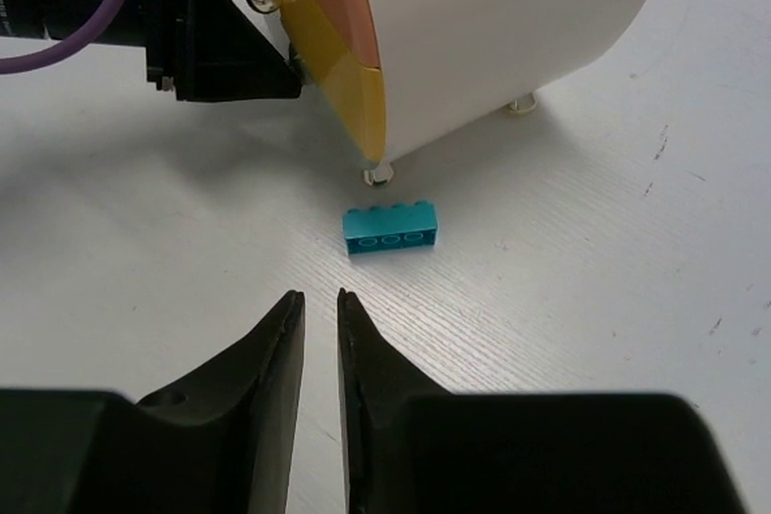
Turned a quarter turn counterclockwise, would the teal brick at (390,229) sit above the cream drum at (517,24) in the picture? no
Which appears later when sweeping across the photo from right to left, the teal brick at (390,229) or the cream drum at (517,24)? the teal brick
